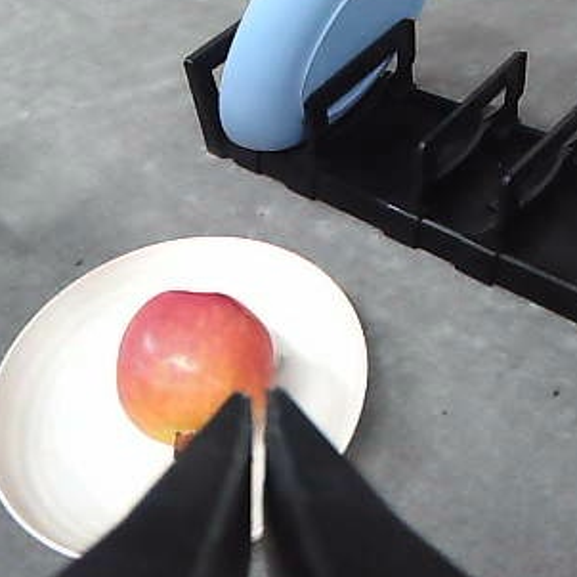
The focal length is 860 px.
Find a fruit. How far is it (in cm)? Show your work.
Pixel: (193, 348)
Opposite edges: (119, 393), (263, 328)
Apparent size = √((263 − 119)² + (393 − 328)²) = 158 px
Actual size ≈ 7.5 cm
Depth = focal length × actual size ÷ apparent size = 860 × 7.5 ÷ 158 = 40.8 cm
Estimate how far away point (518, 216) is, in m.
0.490
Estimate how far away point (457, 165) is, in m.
0.529
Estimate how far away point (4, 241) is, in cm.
58.6
